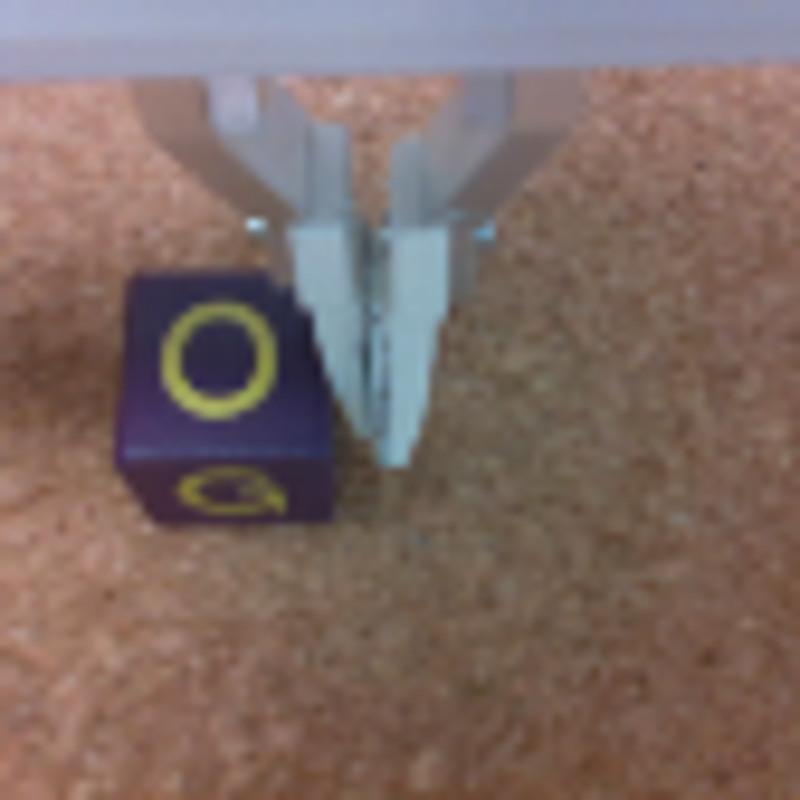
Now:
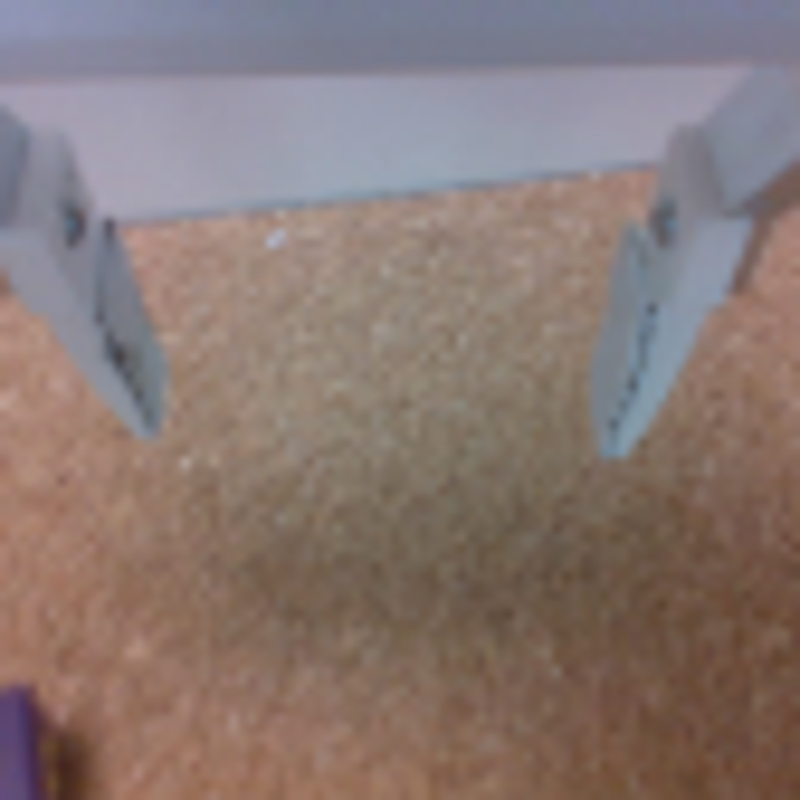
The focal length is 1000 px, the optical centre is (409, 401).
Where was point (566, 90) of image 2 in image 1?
out of view
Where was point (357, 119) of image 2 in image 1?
out of view
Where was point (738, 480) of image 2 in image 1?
out of view
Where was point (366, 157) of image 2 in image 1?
out of view
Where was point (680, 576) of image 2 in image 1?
out of view
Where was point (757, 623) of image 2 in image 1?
out of view
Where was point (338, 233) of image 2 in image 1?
out of view
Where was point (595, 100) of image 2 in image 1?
out of view
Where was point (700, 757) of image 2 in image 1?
out of view
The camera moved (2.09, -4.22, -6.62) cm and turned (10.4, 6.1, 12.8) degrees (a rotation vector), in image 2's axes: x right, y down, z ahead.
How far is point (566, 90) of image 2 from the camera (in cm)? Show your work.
Match in image 1: out of view, so can't triangulate
Estimated depth ≈ 35.8 cm
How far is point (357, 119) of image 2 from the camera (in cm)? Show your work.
Match in image 1: out of view, so can't triangulate
Estimated depth ≈ 35.8 cm
